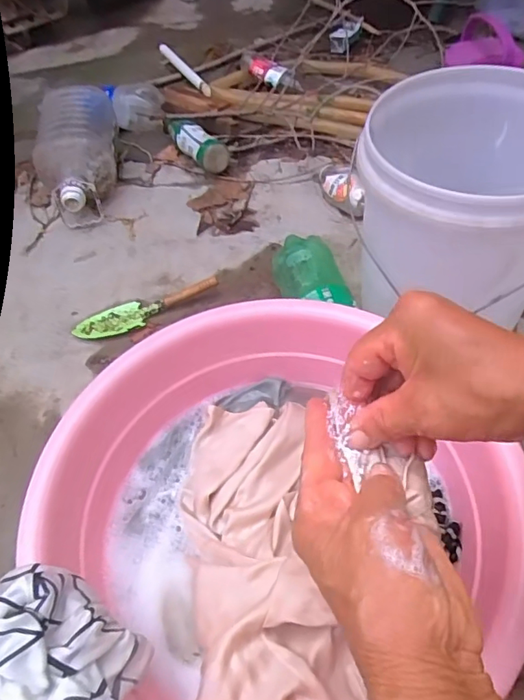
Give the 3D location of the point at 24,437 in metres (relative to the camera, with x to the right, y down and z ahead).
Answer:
(-0.357, 0.132, 0.781)

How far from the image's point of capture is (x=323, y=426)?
313mm

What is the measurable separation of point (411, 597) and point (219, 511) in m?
0.410

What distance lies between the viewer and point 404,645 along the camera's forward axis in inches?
8.36

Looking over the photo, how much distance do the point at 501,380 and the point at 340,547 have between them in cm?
10.9

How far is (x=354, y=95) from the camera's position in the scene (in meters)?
1.201

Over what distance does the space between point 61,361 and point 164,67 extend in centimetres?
100.5

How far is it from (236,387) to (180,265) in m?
0.361

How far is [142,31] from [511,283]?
1.415 m

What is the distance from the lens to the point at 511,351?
0.248m

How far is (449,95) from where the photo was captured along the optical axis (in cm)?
71.6

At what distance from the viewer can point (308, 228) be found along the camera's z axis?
1015 mm

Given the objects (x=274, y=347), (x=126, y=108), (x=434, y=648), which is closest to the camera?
(x=434, y=648)

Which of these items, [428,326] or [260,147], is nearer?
[428,326]

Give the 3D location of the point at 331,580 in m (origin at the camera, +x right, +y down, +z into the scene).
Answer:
(0.032, 0.107, 0.240)

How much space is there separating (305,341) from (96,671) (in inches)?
16.12

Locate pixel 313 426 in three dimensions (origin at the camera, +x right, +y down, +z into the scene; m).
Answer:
(0.031, 0.047, 0.315)

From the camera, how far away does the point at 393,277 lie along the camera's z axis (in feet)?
2.257

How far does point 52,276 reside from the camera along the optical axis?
983mm

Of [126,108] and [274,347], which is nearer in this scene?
[274,347]

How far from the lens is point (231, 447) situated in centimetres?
64.4

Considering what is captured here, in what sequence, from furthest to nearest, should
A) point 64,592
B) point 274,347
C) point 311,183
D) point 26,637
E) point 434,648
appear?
point 311,183
point 274,347
point 64,592
point 26,637
point 434,648
